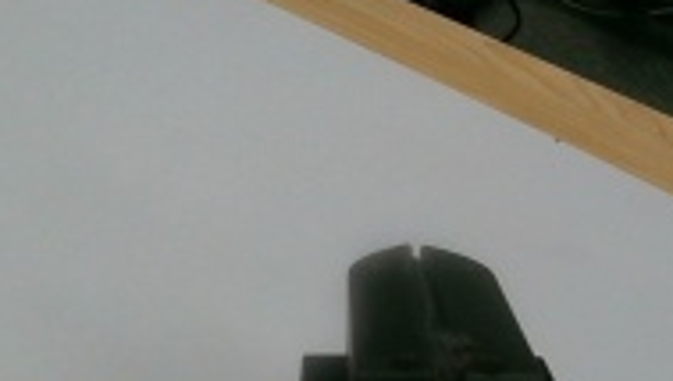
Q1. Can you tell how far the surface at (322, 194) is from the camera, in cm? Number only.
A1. 31.8

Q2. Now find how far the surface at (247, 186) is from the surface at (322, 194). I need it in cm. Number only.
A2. 3.0

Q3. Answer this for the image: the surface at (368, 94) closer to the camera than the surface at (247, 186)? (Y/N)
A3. N.

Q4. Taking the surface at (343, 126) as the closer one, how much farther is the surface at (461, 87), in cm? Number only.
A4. 7.5

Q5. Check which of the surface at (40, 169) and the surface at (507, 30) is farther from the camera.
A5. surface at (507, 30)

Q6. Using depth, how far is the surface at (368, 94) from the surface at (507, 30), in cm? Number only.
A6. 145.1

